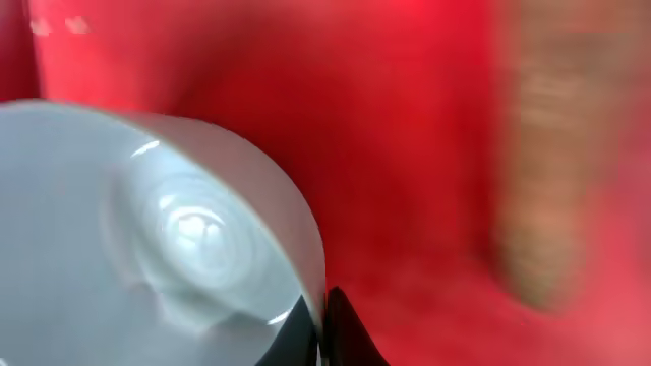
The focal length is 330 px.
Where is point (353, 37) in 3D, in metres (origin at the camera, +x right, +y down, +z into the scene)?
(0.009, -0.042, 0.094)

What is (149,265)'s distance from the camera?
0.142 meters

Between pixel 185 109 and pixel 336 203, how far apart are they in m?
0.065

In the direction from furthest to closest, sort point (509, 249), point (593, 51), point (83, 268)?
point (83, 268)
point (509, 249)
point (593, 51)

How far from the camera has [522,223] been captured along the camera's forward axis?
9.4 cm

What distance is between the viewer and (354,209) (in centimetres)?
11.1

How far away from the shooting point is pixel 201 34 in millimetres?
108

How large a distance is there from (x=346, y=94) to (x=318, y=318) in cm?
6.4

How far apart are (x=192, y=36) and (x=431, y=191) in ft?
0.305

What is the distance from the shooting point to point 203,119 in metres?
0.118

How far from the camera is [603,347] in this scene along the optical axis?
98 millimetres

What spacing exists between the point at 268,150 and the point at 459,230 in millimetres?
67

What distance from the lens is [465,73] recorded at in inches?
3.48

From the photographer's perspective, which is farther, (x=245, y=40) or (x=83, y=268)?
(x=83, y=268)

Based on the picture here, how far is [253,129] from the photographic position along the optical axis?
0.114 meters

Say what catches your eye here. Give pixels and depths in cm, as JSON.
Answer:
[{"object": "brown stick", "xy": [550, 174], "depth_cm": 8.9}, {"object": "pale blue bowl", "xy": [153, 234], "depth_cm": 13.7}]

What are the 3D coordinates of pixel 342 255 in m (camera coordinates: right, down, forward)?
(0.007, 0.026, 0.118)

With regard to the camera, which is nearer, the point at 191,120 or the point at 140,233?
the point at 191,120
